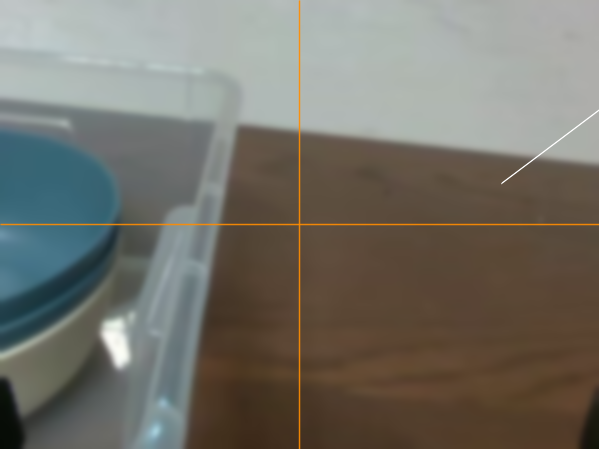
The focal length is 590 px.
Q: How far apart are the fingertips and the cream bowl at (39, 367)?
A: roughly 187 millimeters
